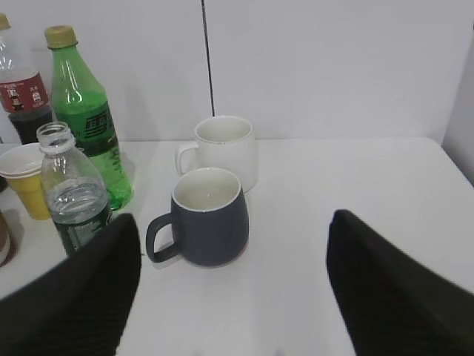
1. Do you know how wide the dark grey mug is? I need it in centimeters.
Roughly 9.7 cm
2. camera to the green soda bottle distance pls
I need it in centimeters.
Roughly 41.3 cm
